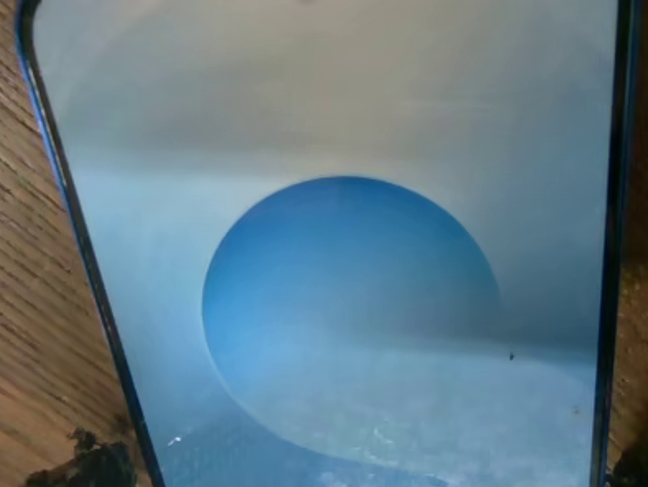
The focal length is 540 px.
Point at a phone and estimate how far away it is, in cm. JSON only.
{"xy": [339, 162], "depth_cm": 7.3}
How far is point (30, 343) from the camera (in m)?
0.092
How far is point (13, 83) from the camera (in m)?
0.077
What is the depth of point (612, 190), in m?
0.074
